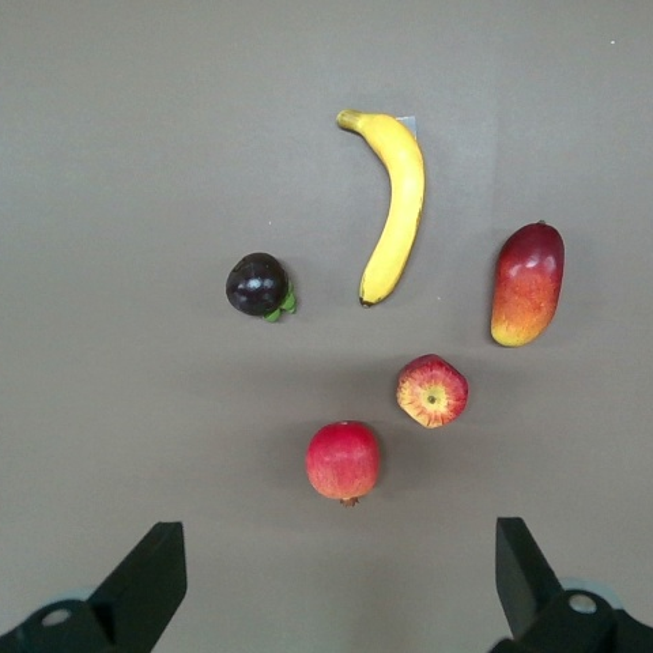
> Taking image rows numbered from the bottom, is the row of the red-yellow mango minus the row of the apple positive or negative?
positive
> Which side of the banana, right or left, should a spoon go if it must sit between the banana and the dark purple fruit at pixel (260, 285) in the picture?
left
> Tap the banana on its side nearest the dark purple fruit at pixel (260, 285). Does it scoot left or right as the camera sees it?
right
> Which direction, right or left, would you tug the apple to get it nearer the middle of the image?
left
> If the red-yellow mango were pushed to the right in the image, would it end up nearer the photo's centre?
no
